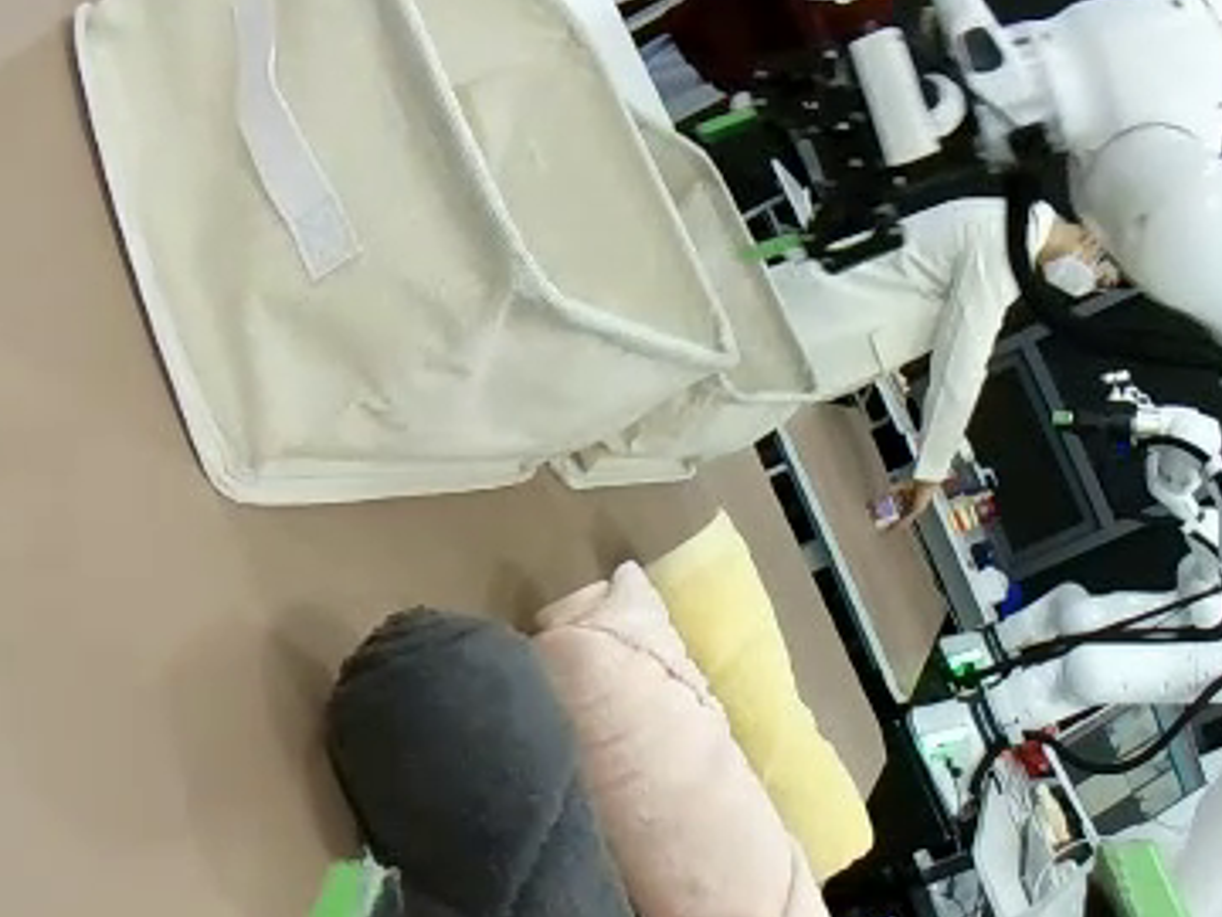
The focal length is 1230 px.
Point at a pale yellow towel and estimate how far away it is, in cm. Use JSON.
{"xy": [711, 589], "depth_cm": 69.1}
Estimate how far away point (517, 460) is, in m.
0.578
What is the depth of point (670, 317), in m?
0.633
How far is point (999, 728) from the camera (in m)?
2.179
